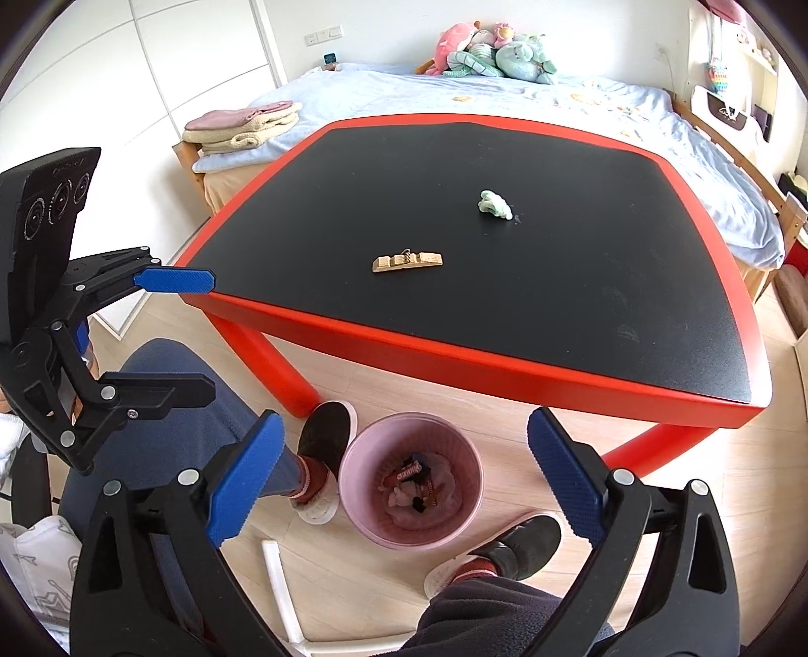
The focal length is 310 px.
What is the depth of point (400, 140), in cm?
43.9
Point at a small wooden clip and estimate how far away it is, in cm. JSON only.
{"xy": [405, 261], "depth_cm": 25.5}
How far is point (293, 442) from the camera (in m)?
0.657
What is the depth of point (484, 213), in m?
0.291
